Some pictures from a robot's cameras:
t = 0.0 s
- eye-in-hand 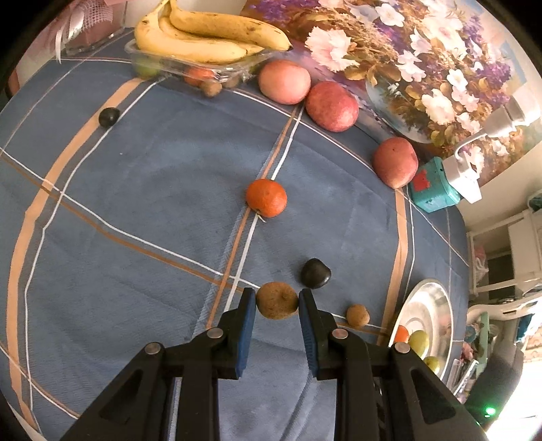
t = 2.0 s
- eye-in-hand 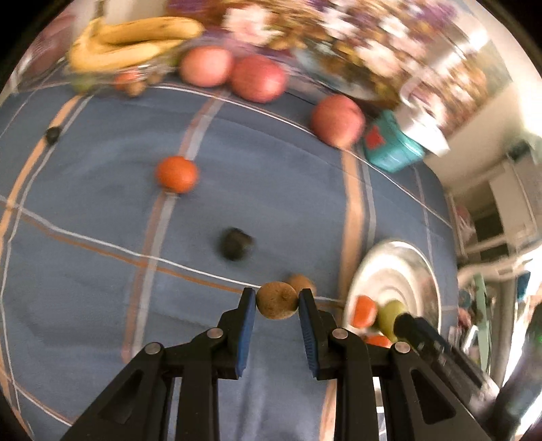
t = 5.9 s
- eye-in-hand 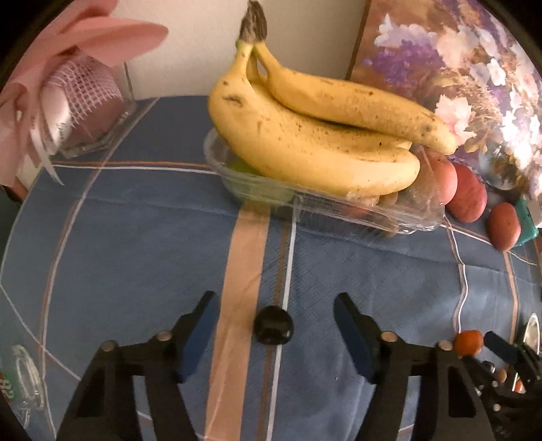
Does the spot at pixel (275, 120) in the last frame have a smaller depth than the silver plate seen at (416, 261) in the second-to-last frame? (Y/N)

Y

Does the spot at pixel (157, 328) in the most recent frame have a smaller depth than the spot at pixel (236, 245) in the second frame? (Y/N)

Y

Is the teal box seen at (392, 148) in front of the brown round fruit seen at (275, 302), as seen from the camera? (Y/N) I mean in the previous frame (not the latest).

N

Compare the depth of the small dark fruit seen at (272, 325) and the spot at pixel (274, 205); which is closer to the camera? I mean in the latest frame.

small dark fruit seen at (272, 325)

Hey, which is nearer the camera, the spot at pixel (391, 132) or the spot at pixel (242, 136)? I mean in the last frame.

spot at pixel (242, 136)

